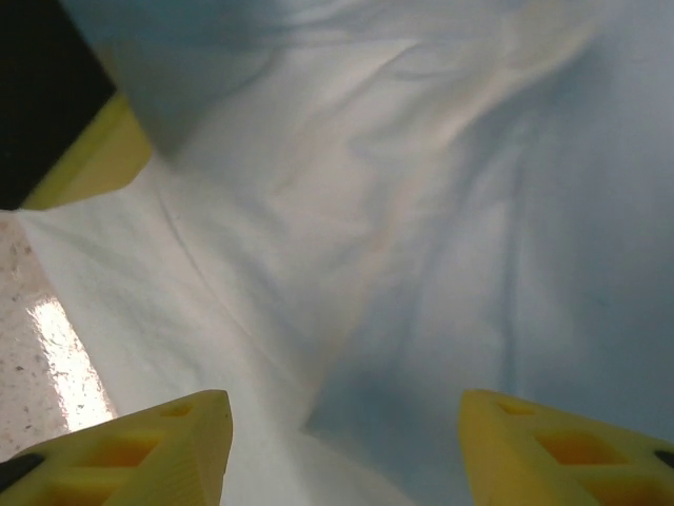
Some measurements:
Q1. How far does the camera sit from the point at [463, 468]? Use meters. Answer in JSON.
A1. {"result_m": 0.150}

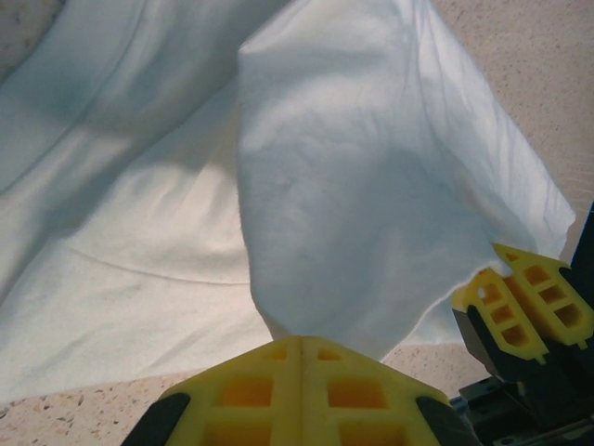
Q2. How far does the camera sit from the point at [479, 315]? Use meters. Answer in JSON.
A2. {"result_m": 0.184}

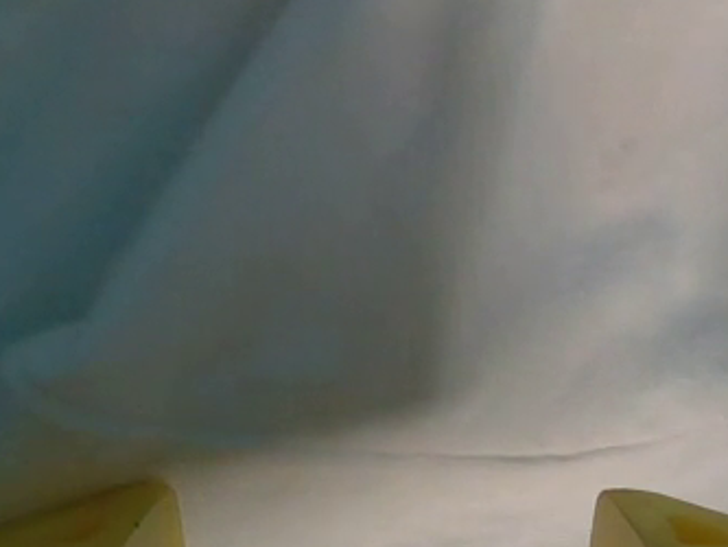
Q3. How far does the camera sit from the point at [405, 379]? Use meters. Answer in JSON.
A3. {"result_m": 0.112}

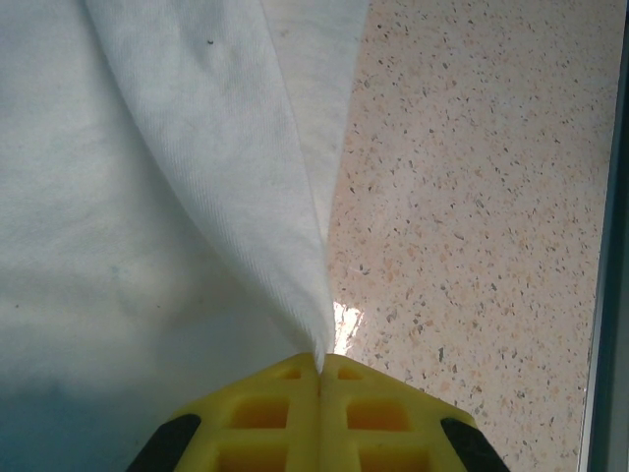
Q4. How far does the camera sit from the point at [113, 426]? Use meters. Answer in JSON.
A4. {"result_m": 0.094}

